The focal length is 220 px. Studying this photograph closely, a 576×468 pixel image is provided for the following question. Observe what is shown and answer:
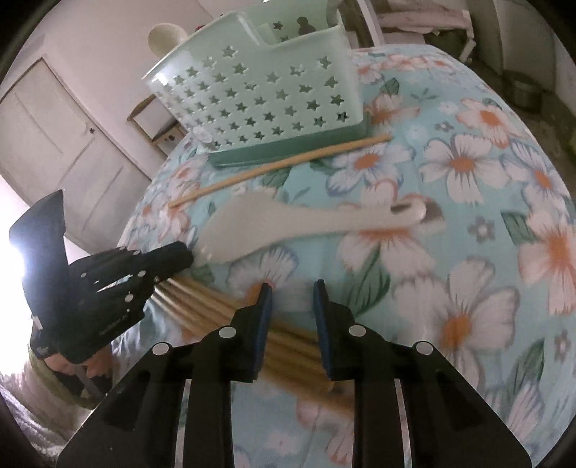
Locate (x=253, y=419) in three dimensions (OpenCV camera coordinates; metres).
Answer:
(-0.019, 0.083, 0.075)

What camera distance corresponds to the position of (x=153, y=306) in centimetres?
14.1

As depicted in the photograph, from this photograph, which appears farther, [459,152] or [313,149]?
[313,149]

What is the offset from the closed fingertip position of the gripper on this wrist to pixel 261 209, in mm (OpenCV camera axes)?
(-22, -55, 14)

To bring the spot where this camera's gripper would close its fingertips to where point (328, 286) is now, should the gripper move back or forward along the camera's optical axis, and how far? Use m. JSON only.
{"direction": "back", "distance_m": 0.030}

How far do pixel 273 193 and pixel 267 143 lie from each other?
45mm

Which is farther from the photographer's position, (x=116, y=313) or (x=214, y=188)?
(x=214, y=188)

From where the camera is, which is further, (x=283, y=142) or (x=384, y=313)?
(x=283, y=142)

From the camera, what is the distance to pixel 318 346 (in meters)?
0.09

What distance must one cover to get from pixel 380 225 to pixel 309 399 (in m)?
0.09

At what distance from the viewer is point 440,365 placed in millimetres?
52

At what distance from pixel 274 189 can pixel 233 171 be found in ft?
0.20

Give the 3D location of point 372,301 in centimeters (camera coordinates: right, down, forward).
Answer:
(3.3, 2.7, 8.6)

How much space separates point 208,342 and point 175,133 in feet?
4.84

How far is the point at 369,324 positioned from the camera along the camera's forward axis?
0.08 meters

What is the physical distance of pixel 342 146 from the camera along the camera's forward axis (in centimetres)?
14.4

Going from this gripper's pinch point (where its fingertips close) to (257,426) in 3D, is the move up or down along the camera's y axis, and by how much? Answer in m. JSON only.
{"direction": "down", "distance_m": 0.049}

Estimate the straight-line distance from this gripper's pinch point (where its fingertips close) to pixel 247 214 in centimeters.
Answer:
6.4

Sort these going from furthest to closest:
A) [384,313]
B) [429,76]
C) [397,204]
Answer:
[429,76] → [397,204] → [384,313]

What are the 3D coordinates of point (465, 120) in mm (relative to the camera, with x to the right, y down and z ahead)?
(119, -82, 105)

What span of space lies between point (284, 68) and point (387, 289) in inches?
4.99

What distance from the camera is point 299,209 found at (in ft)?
0.43

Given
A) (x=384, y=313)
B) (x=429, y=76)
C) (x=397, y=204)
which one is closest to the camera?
(x=384, y=313)

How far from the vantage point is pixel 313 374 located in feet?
0.26

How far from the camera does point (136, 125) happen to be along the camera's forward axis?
111.3 cm

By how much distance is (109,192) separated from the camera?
4.041 feet
